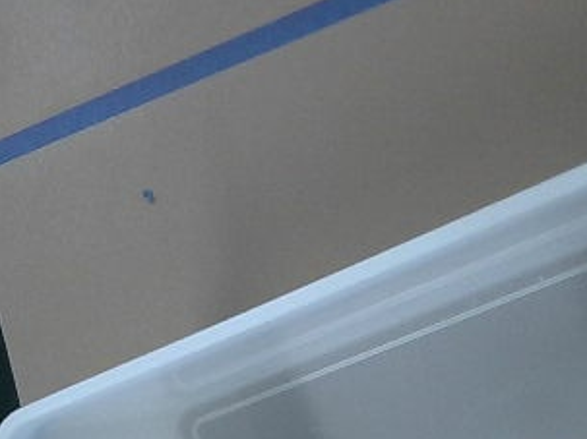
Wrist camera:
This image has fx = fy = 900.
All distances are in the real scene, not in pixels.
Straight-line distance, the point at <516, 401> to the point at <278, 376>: 8 centimetres.
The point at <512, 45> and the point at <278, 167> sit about 9 centimetres from each other.
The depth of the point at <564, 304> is 30 centimetres.
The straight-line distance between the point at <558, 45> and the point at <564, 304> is 8 centimetres.
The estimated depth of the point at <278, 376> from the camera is 32 centimetres.
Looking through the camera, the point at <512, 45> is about 31 centimetres away.
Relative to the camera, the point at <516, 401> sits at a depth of 30 centimetres.
